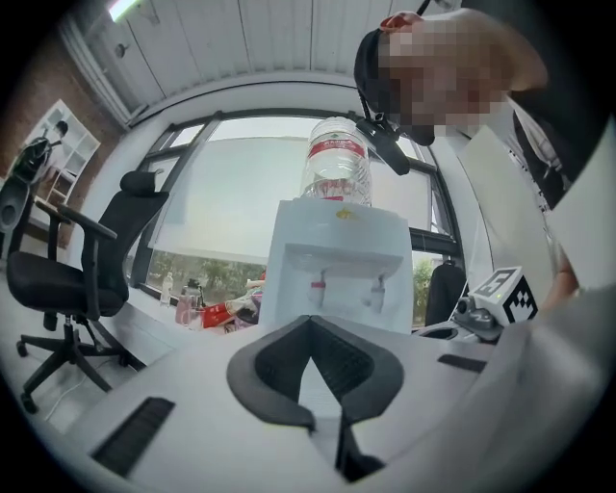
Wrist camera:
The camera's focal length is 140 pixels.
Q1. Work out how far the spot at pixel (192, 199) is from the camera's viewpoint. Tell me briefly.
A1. Approximately 101 cm.

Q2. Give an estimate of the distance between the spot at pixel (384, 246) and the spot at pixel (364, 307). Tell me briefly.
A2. About 13 cm.

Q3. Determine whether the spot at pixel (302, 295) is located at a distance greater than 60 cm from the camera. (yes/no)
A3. No.

